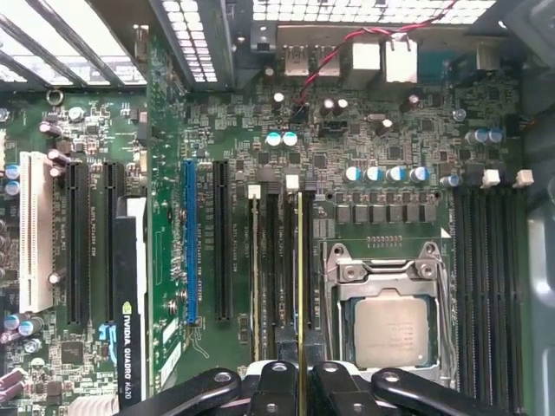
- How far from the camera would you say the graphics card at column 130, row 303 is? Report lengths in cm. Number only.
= 12.9
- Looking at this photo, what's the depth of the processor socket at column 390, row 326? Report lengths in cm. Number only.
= 19.7
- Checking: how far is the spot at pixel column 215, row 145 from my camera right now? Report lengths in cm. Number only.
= 20.2
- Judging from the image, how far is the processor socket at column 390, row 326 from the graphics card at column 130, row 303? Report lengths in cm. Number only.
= 14.2
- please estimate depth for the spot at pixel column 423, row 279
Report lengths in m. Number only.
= 0.201
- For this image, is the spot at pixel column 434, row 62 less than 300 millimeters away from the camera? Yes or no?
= yes
